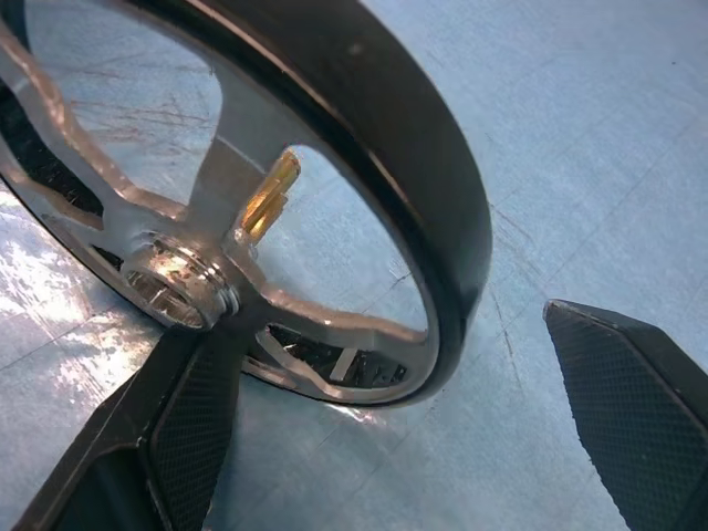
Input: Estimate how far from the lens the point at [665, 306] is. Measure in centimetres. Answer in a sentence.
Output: The point at [665, 306] is at a depth of 16.7 centimetres.
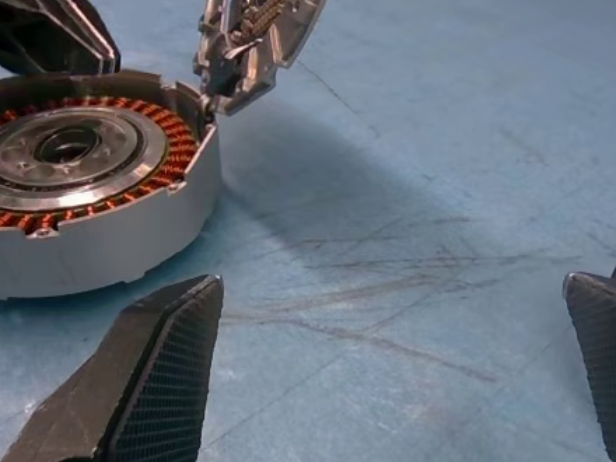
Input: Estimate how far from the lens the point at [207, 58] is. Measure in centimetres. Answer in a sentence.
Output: The point at [207, 58] is at a depth of 19.7 centimetres.
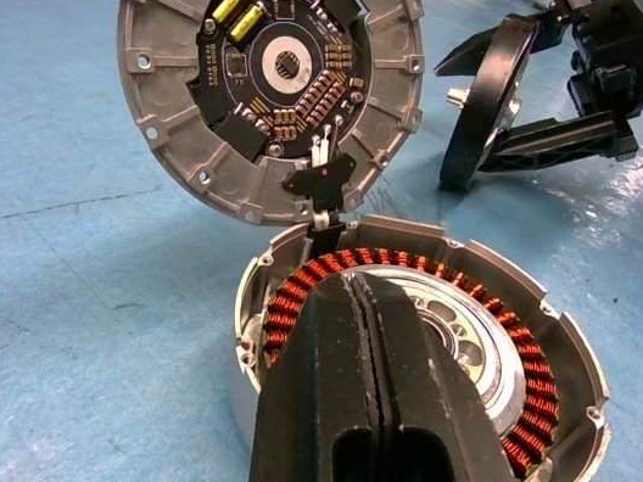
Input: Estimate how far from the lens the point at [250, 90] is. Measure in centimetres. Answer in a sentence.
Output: The point at [250, 90] is at a depth of 13.7 centimetres.
